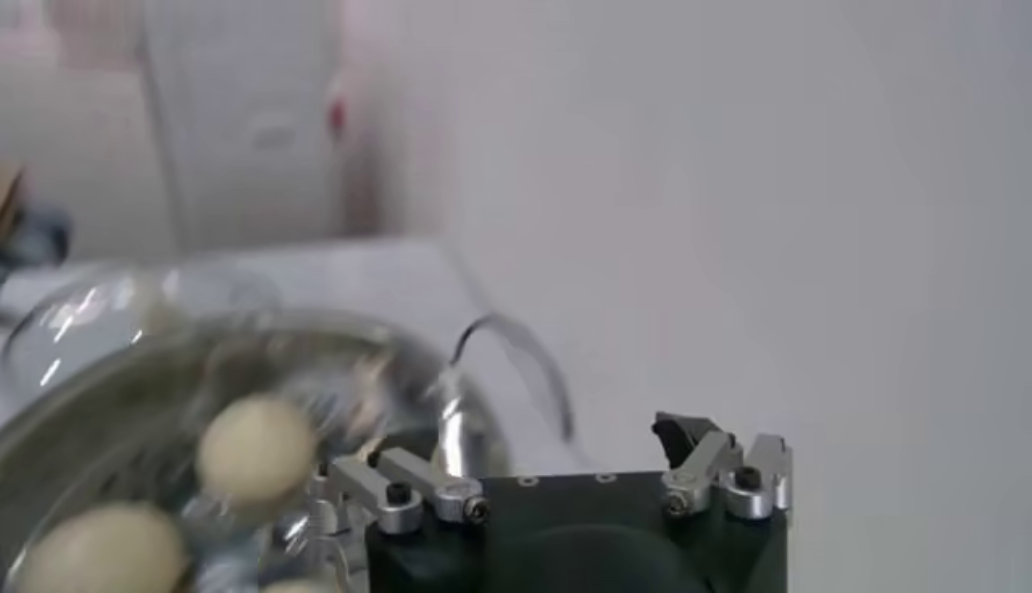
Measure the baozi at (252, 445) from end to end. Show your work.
True size ≈ 7.7 cm
Edges: (235, 404), (275, 498)
Size in pixels = sqrt((275 - 235)^2 + (498 - 404)^2) = 102 px
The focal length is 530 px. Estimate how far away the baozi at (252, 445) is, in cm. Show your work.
Depth = focal length * true size / size in pixels = 530 * 7.7 / 102 = 40.0 cm
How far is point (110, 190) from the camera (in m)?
1.178
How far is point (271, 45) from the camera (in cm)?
94.0
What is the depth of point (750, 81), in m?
0.345
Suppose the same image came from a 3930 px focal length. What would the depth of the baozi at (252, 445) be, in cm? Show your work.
Depth = focal length * true size / size in pixels = 3930 * 7.7 / 102 = 296.7 cm
